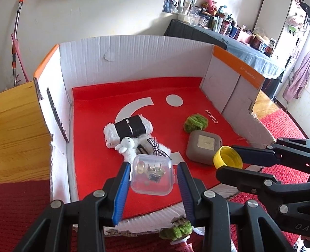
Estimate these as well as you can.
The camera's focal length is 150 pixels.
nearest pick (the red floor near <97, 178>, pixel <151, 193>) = pixel <151, 193>
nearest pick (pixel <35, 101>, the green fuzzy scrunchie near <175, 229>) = green fuzzy scrunchie near <175, 229>
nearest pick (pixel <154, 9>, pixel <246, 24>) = pixel <154, 9>
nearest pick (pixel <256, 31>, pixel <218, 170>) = pixel <218, 170>
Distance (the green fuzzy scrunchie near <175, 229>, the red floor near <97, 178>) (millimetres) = 100
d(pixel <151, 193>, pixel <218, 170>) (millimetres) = 61
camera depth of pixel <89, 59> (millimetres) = 195
